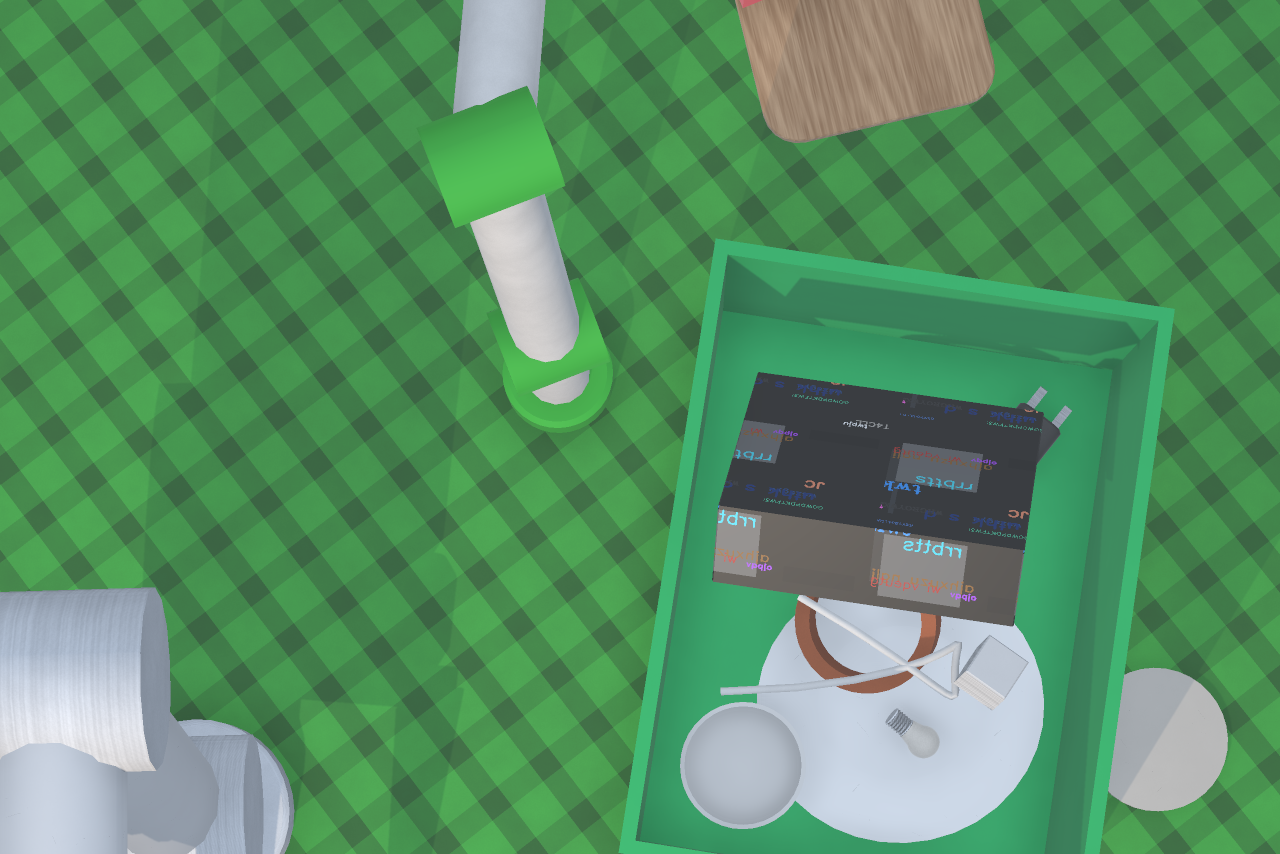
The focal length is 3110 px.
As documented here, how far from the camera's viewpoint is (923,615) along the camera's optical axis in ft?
6.794

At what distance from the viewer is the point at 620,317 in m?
2.236

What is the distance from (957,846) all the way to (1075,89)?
1.809 ft

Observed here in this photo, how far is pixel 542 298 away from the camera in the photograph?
1889 mm

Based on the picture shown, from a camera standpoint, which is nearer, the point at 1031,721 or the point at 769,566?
the point at 769,566

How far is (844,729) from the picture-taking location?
214.5cm

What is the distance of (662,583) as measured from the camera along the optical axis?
6.531 ft

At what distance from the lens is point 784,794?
2.120 metres

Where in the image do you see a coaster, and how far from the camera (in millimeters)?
(1166, 741), 2188 millimeters

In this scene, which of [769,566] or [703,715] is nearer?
[769,566]

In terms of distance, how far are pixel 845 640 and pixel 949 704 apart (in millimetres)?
85

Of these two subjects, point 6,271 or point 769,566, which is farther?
point 6,271

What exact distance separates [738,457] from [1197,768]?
0.432m

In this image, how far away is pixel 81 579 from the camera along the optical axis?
2.217 m

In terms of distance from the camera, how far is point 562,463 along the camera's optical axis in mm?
2223

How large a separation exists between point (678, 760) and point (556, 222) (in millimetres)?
396

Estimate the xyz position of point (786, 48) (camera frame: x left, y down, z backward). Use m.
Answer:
(-0.102, -0.264, -2.167)

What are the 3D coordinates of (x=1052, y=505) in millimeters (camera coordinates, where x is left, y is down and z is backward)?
(-293, 56, -2212)
